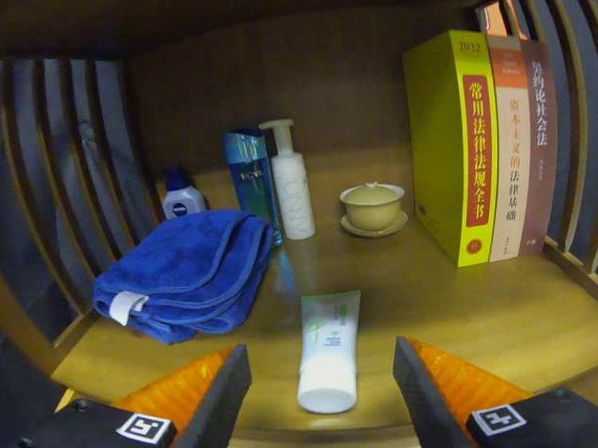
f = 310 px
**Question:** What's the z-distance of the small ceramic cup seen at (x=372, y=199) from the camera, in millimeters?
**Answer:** Its depth is about 387 mm.

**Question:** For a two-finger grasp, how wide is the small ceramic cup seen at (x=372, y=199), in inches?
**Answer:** 2.8 in wide.

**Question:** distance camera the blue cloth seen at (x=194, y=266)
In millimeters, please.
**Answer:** About 282 mm from the camera.

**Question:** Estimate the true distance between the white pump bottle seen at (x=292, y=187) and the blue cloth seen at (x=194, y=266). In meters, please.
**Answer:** Estimated: 0.192 m.

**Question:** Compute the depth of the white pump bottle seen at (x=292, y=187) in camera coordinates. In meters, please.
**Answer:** Somewhere near 0.419 m.

